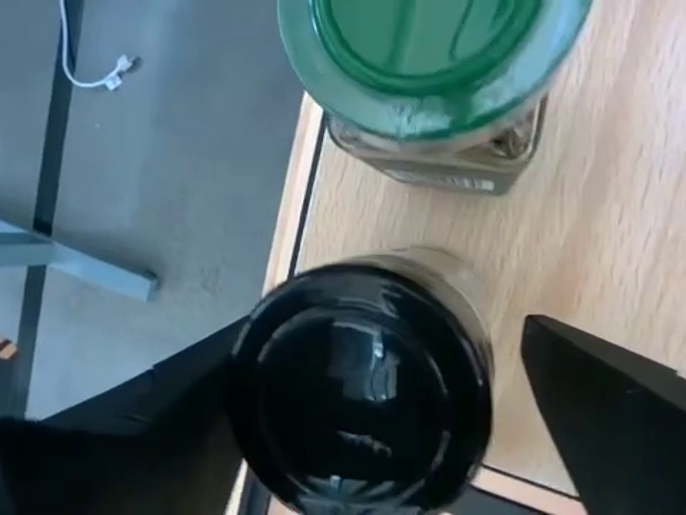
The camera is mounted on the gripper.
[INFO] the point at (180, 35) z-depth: 1.195 m
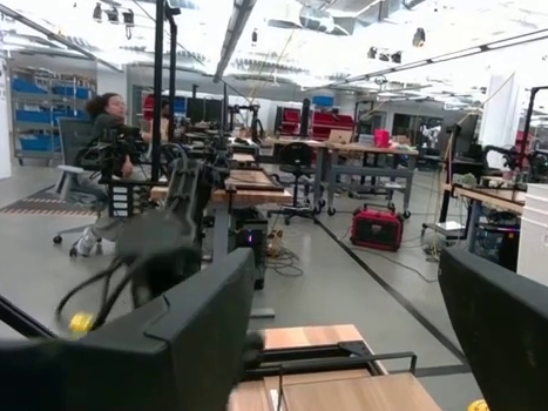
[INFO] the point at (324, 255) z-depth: 3.915 m
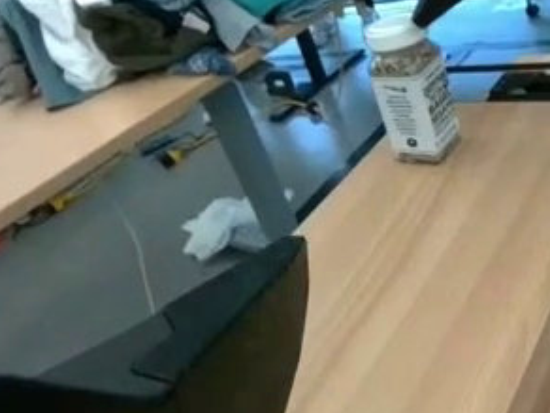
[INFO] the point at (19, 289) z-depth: 2.627 m
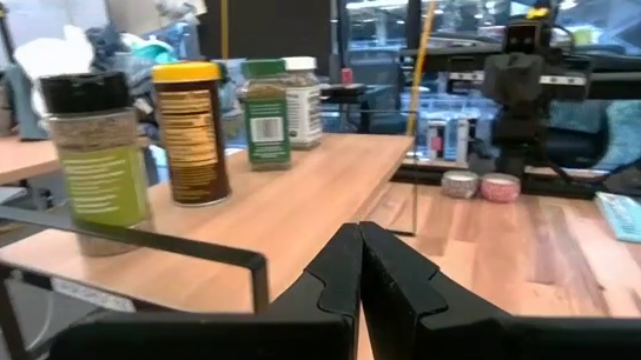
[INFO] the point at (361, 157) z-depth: 0.432 m
